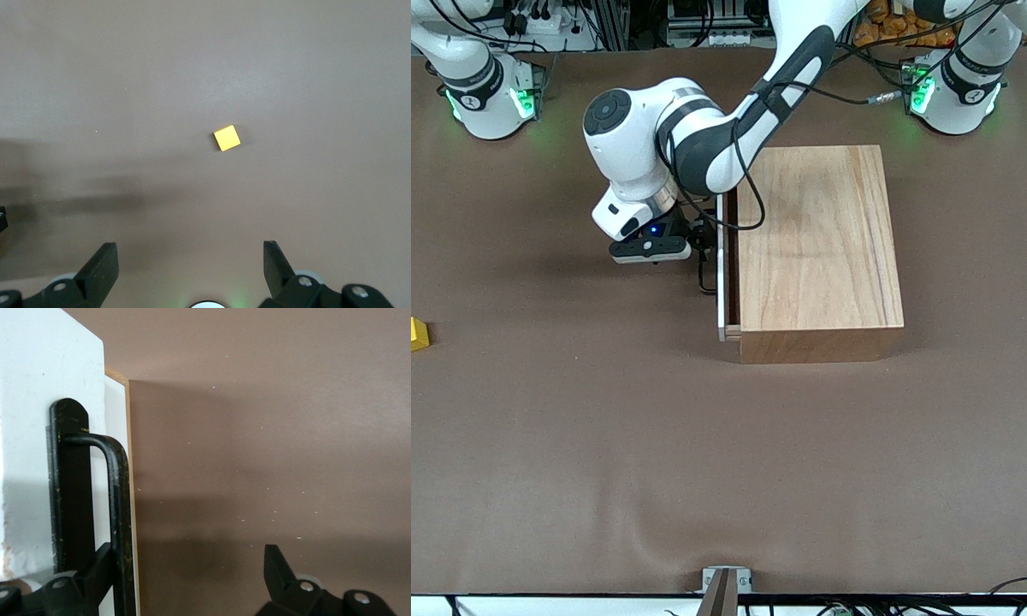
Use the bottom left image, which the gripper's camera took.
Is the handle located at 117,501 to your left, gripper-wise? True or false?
true
